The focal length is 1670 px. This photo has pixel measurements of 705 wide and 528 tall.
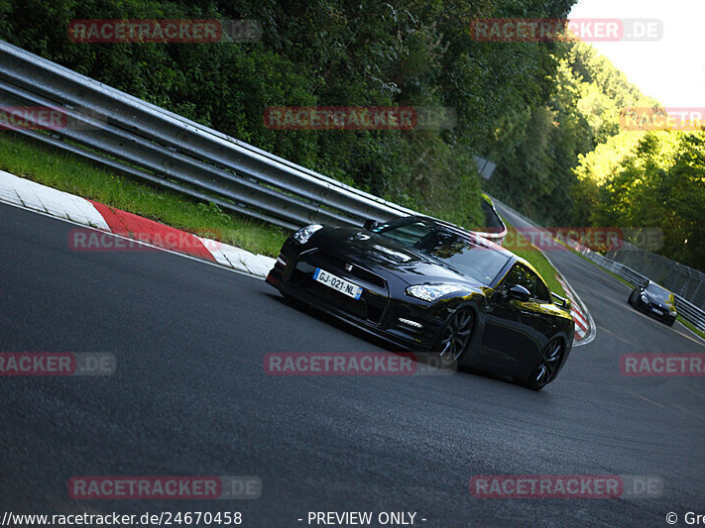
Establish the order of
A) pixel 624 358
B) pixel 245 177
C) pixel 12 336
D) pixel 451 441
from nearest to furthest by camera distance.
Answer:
pixel 12 336 → pixel 451 441 → pixel 245 177 → pixel 624 358

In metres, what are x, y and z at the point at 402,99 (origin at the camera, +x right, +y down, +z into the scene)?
(1.42, -4.72, 47.99)

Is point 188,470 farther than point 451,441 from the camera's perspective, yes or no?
No

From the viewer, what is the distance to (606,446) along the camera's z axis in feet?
48.6

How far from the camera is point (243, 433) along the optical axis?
8.32 metres

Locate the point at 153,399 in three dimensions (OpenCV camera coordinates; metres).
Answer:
(-1.00, 0.68, 8.43)

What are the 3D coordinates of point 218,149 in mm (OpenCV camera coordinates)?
(-1857, -1596, 23214)

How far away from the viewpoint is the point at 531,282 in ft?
64.2

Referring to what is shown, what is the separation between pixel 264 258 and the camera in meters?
21.7

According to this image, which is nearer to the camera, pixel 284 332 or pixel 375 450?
pixel 375 450

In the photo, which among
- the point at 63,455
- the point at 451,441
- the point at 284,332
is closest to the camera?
the point at 63,455

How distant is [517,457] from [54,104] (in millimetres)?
10843

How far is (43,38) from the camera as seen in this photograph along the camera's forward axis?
79.9ft

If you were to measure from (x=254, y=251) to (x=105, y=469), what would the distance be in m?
15.3

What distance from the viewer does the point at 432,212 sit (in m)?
51.4

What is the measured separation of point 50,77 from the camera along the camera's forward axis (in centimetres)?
2022

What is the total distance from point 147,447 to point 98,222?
1065 cm

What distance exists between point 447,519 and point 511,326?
10339 millimetres

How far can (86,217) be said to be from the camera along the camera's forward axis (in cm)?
1758

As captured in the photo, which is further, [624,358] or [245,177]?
[624,358]

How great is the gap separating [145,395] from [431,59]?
125 feet

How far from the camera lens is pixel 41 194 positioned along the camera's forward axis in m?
17.8

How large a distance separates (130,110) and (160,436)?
14.4 metres
